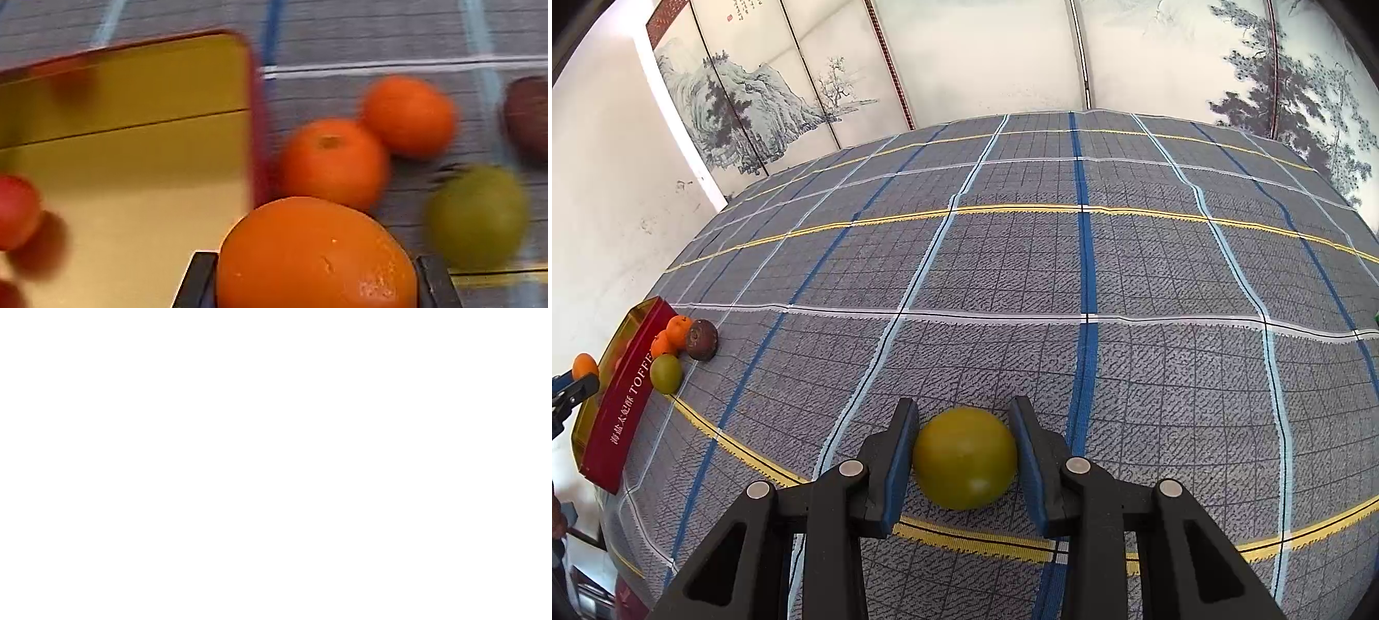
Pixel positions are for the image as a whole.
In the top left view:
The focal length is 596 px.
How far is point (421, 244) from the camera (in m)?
0.214
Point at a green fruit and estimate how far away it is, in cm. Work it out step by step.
Pixel: (476, 215)
Opposite edges: (476, 164), (476, 273)
Apparent size = 273 - 164 = 109 px
Real size: about 3.7 cm
Depth = focal length * real size / apparent size = 596 * 3.7 / 109 = 20.2 cm
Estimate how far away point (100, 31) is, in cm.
33.5
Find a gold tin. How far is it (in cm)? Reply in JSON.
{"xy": [117, 126], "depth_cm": 26.9}
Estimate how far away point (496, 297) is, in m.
0.193
